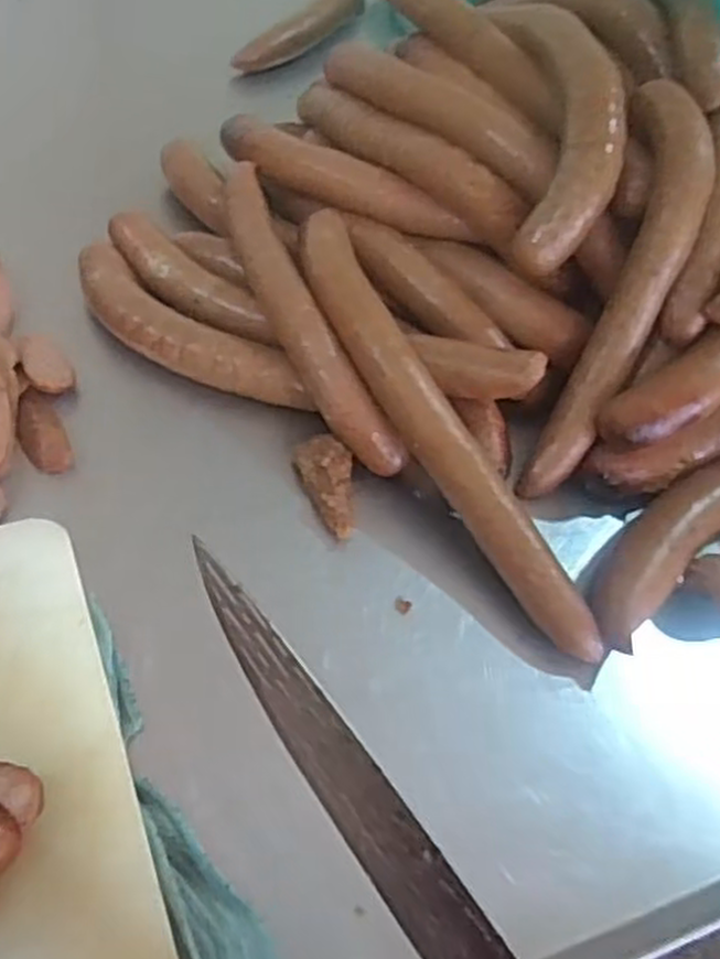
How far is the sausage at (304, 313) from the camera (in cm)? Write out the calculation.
Opposite edges: (224, 173), (389, 477)
True size ≈ 24.4 cm
Size in the image = sqrt((389 - 224)^2 + (477 - 173)^2) = 346 px
Focal length ≈ 840 px
Distance from the camera = focal length * true size / size in the image = 840 * 24.4 / 346 = 59.2 cm
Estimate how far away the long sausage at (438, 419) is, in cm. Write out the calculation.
Opposite edges: (304, 223), (583, 664)
True size ≈ 33.5 cm
Size in the image = sqrt((583 - 304)^2 + (664 - 223)^2) = 522 px
Distance from the camera = focal length * true size / size in the image = 840 * 33.5 / 522 = 53.9 cm
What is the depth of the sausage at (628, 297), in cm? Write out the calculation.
Opposite edges: (665, 79), (539, 498)
True size ≈ 29.2 cm
Size in the image = sqrt((665 - 539)^2 + (498 - 79)^2) = 438 px
Distance from the camera = focal length * true size / size in the image = 840 * 29.2 / 438 = 56.0 cm
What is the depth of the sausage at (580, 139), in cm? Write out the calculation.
Opposite edges: (526, 4), (553, 271)
True size ≈ 18.8 cm
Size in the image = sqrt((553 - 526)^2 + (271 - 4)^2) = 268 px
Distance from the camera = focal length * true size / size in the image = 840 * 18.8 / 268 = 58.9 cm
